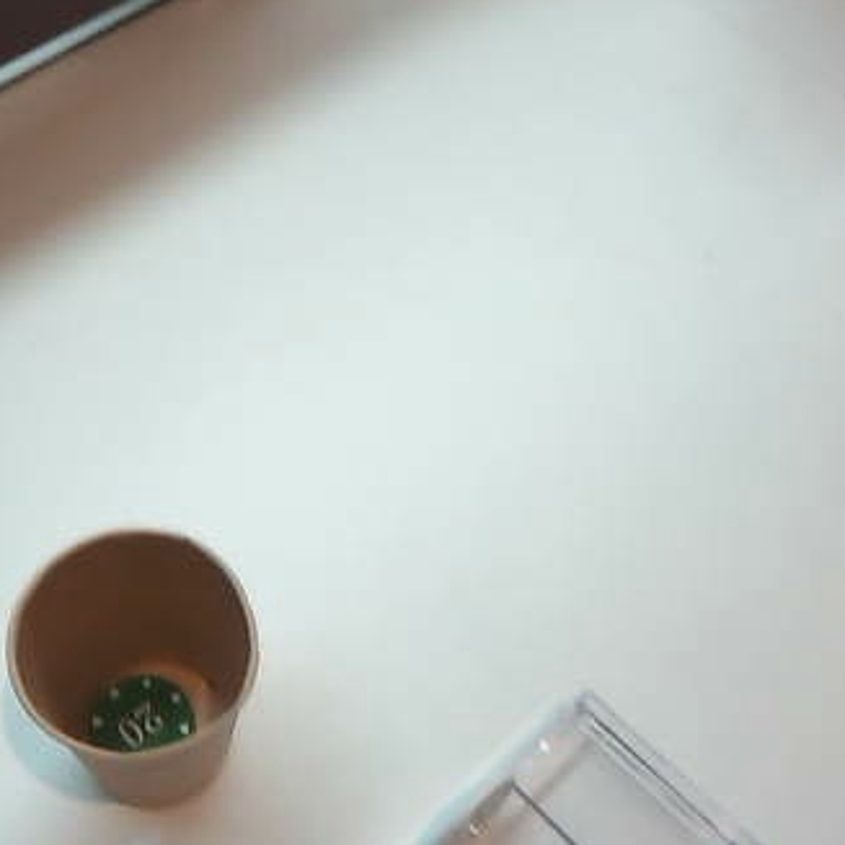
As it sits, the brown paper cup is 8.4 cm tall.
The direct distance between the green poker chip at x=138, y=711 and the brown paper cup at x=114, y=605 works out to 4.8 cm.
